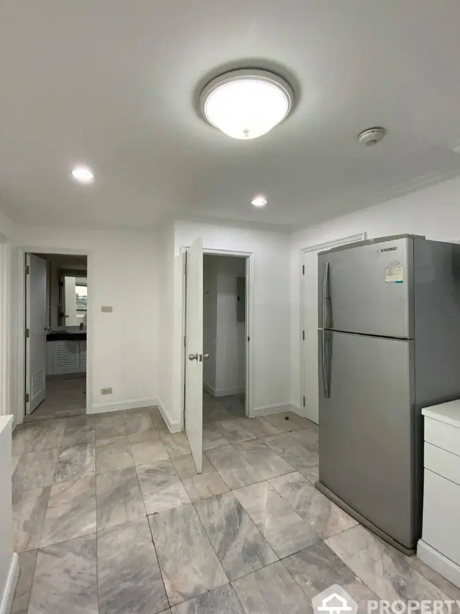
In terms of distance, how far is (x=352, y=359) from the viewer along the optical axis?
2.00m

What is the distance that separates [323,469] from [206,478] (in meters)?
0.93

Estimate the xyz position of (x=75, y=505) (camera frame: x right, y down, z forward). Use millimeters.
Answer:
(-1099, 1405, 2048)

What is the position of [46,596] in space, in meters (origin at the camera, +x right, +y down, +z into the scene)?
(-0.90, 1.41, 1.42)

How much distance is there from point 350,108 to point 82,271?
5517 mm

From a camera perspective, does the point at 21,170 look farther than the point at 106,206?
No

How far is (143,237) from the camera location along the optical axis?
3.84 meters

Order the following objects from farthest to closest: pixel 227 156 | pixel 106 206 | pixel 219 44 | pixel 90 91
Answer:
1. pixel 106 206
2. pixel 227 156
3. pixel 90 91
4. pixel 219 44

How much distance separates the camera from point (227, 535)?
1.84m

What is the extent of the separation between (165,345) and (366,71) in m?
3.10

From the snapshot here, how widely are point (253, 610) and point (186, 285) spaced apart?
240 centimetres

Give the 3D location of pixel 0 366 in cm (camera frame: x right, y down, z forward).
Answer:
(-240, 62, 293)

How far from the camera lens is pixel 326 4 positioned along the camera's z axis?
34.7 inches

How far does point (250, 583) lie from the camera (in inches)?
60.4

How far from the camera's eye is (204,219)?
10.5 ft

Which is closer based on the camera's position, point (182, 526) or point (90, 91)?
point (90, 91)

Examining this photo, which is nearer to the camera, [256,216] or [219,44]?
[219,44]

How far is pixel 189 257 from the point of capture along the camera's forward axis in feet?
9.50

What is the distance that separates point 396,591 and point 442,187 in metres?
2.57

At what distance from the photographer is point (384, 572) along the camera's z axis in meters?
1.62

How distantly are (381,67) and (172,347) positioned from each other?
2.75m

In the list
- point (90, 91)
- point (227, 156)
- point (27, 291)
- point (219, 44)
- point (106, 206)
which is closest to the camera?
point (219, 44)

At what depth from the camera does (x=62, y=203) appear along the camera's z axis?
2699 mm
